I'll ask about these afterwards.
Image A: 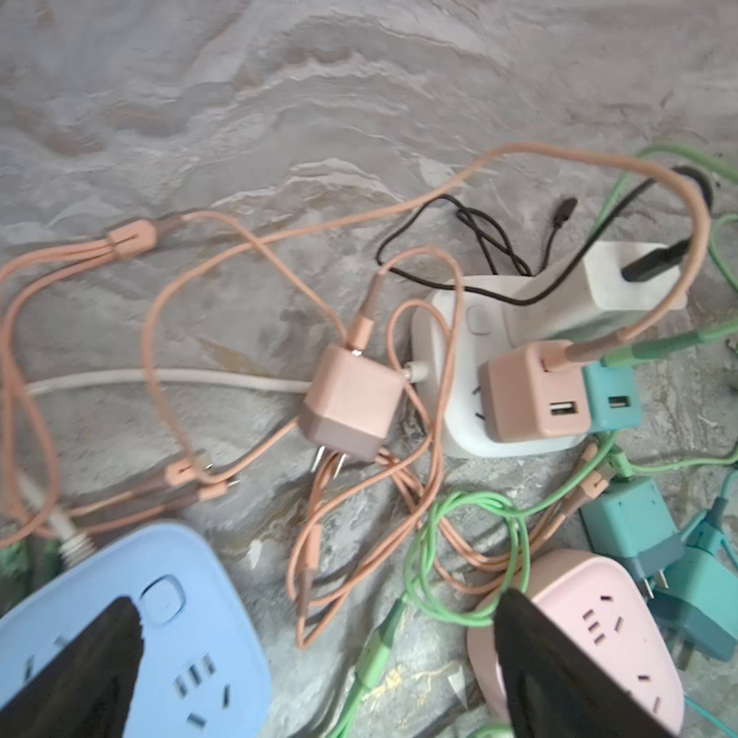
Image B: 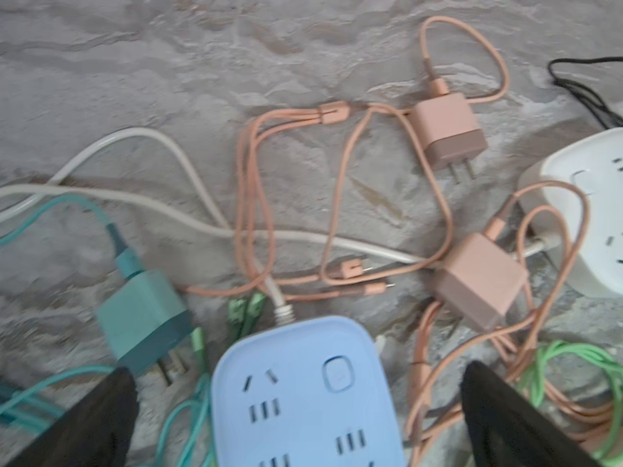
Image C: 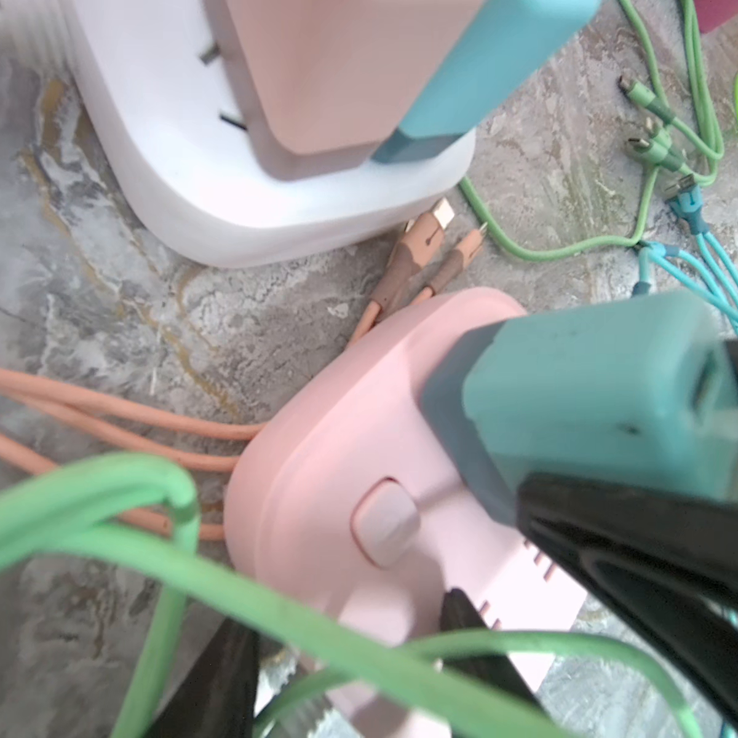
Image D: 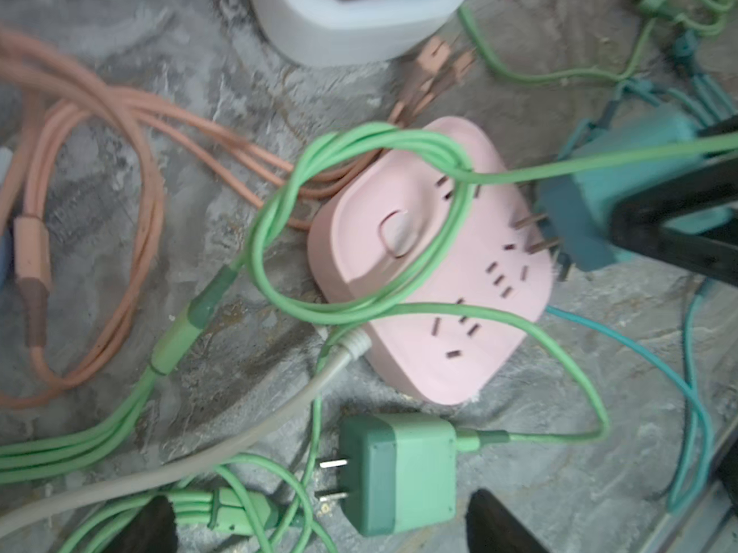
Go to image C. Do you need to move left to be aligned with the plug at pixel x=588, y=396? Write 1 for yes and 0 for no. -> 0
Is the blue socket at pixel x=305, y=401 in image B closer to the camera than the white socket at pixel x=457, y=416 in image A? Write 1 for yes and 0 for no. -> 1
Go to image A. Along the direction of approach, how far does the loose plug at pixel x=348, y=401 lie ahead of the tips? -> 114 mm.
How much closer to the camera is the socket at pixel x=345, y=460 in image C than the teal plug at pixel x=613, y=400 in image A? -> 110 mm.
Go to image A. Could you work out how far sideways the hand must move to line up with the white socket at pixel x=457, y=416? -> Right by 77 mm.
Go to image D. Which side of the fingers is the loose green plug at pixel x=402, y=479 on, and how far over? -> Right by 35 mm.
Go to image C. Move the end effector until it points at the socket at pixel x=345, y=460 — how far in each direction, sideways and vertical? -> Left by 0 mm; up by 36 mm.
